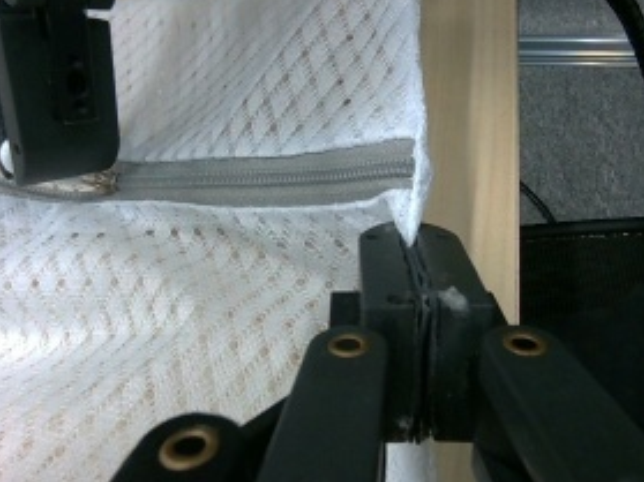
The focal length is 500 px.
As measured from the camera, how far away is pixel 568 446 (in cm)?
4.8

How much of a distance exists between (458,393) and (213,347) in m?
0.055

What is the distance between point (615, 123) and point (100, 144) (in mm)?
1144

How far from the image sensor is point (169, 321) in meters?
0.122

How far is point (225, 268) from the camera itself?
140mm

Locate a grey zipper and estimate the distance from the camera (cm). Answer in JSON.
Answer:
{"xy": [257, 176], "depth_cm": 15.3}

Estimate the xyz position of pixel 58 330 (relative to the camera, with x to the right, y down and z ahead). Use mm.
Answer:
(-63, 22, 127)

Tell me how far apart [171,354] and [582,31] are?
1372 millimetres

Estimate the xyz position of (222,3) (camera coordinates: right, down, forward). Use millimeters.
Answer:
(-40, -96, 204)

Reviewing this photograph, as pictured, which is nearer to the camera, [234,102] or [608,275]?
[234,102]

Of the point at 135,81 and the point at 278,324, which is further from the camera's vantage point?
the point at 135,81

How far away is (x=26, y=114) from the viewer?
0.118m

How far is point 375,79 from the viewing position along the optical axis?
0.525 ft

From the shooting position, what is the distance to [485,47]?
177 millimetres

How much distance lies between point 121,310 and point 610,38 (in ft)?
4.479

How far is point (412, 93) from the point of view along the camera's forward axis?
154 millimetres

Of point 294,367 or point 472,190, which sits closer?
point 294,367

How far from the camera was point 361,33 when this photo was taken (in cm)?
17.0
